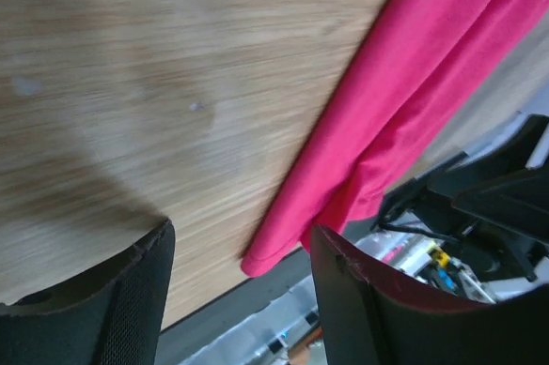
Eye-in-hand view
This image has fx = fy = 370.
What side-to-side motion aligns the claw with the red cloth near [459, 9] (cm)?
9.2 cm to the right.
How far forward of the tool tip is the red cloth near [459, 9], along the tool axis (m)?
Around 0.072 m.
